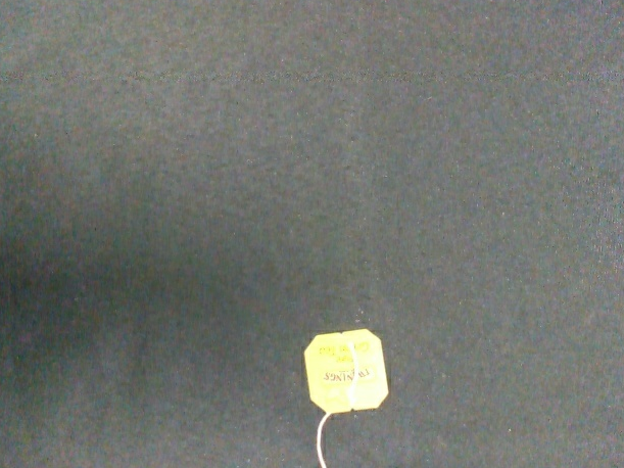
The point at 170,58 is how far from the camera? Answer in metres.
I'd say 0.231 metres.
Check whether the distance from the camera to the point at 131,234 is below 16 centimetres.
No
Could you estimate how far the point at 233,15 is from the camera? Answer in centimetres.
It's roughly 23.1 centimetres from the lens.
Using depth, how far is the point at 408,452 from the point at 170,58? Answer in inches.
About 6.7 inches, straight-line.
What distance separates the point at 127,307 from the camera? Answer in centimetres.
The depth is 23.2 centimetres.
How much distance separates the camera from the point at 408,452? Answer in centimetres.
About 23.0 centimetres.
